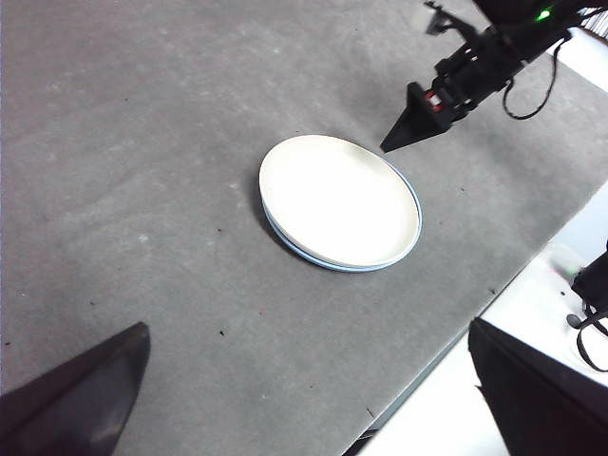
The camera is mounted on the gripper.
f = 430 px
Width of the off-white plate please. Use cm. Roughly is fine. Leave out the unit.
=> 20
